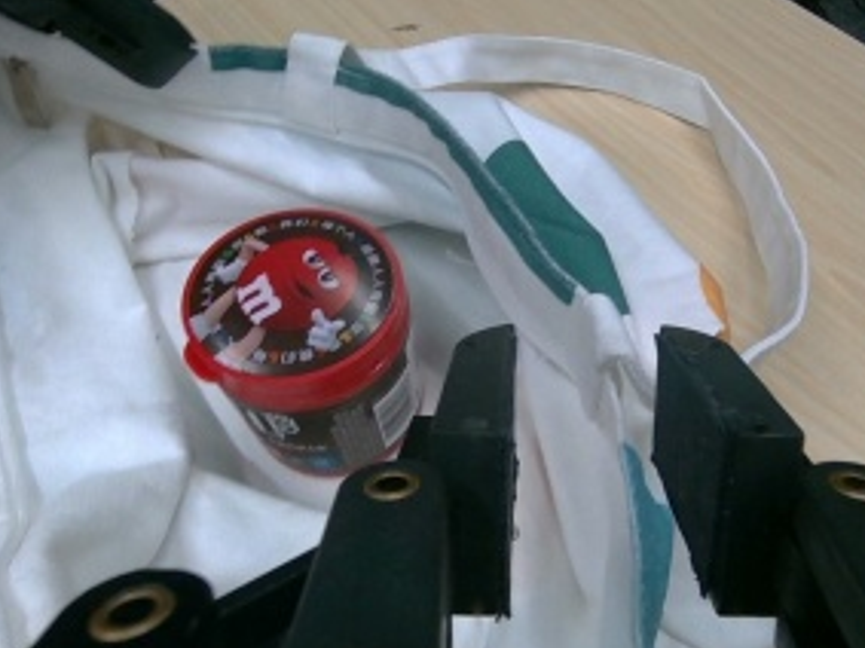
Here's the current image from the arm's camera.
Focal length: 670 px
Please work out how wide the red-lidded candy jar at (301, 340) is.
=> 6.2 centimeters
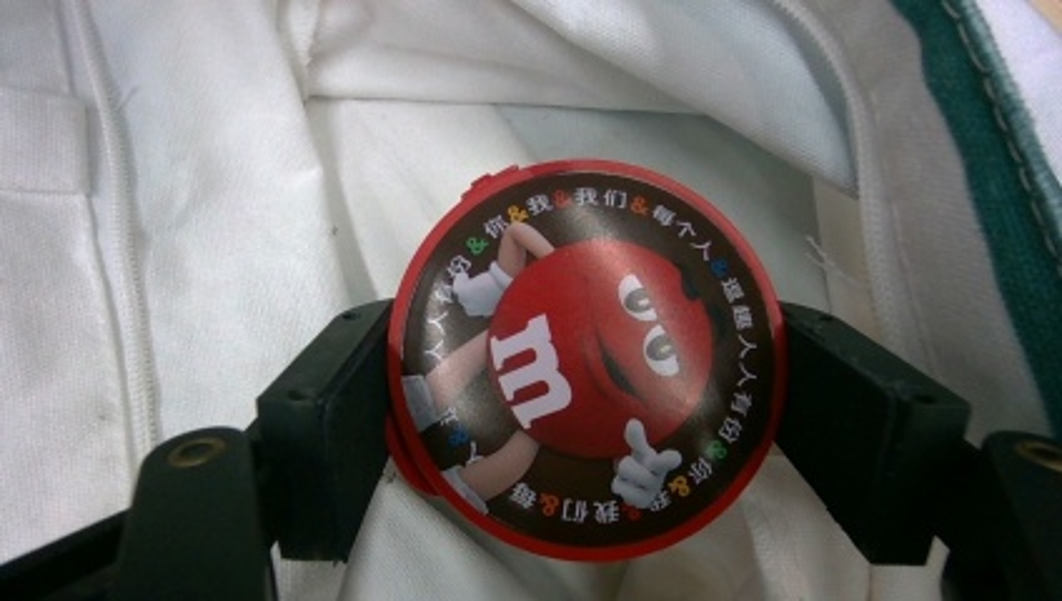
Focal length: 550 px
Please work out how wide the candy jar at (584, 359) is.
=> 5.5 centimeters
